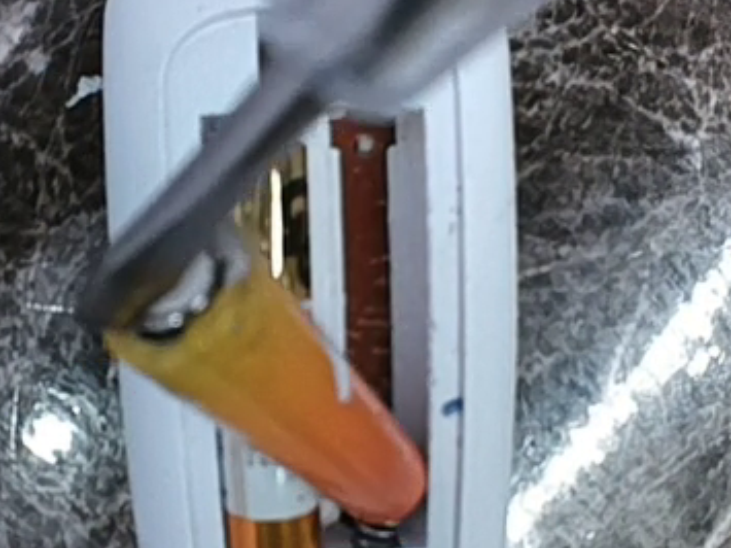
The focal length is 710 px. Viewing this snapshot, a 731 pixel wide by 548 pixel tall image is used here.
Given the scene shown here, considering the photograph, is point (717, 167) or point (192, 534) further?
point (717, 167)

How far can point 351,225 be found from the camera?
0.071m

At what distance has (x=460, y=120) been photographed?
7.0 cm

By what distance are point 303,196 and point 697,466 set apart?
7.1 centimetres

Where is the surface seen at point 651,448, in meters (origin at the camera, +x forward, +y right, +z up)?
(0.094, 0.041, -0.024)

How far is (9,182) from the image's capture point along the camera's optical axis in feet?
0.269

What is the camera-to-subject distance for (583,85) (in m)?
0.090

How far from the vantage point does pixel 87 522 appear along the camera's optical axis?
8.6 centimetres

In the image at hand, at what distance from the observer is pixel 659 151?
9.1 cm

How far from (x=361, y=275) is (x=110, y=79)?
33mm

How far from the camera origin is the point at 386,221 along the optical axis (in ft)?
0.235

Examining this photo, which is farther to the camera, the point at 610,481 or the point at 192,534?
the point at 610,481

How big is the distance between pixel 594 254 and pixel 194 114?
0.179ft

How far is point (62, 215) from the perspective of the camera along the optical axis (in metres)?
0.083

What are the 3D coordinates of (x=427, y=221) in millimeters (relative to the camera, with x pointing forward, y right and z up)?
(70, 6, 5)

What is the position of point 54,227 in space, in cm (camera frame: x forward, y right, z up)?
(8.3, -3.9, 0.6)

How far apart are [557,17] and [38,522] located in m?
0.098

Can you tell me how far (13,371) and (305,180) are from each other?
0.157 feet

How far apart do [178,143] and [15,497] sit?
5.5 centimetres

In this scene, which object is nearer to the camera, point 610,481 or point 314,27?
point 314,27

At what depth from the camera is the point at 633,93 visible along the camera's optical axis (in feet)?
0.297
